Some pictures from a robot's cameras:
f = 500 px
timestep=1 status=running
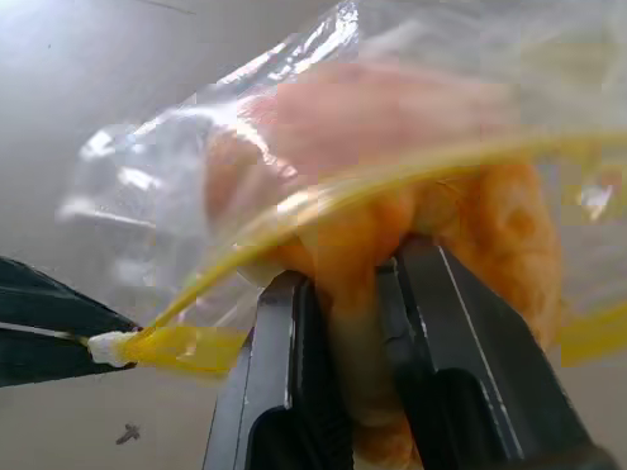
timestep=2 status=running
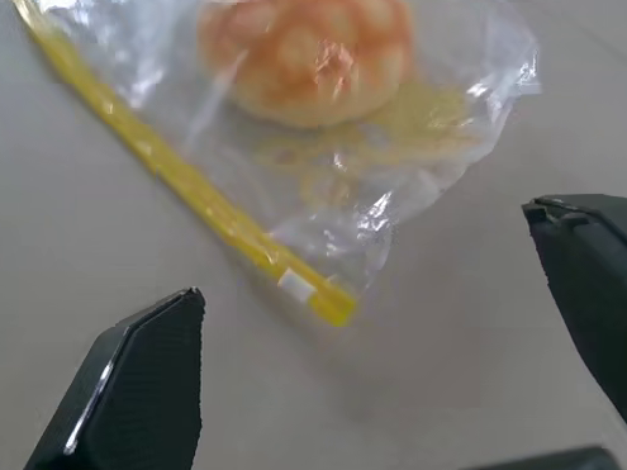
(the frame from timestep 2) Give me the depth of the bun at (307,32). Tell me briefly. 6.9 in or so.
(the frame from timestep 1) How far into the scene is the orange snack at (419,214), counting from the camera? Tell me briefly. The camera is 3.5 in from the orange snack at (419,214).
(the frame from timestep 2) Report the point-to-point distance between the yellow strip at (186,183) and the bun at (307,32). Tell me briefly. About 2.7 in apart.
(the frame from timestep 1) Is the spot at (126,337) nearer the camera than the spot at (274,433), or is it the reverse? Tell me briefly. That would be the spot at (274,433).
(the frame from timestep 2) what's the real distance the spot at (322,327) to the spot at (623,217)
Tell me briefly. It's about 3.9 in.
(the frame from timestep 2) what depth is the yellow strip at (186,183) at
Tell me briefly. 6.8 in or so.
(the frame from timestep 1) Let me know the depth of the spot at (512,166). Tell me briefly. That's 3.7 in.
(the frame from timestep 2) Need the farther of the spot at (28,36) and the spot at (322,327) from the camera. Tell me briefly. Looks like the spot at (28,36).
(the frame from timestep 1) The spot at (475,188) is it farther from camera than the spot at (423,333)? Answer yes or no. yes
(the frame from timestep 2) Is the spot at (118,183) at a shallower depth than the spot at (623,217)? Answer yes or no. no
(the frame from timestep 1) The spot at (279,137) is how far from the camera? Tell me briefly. Around 3.7 in.
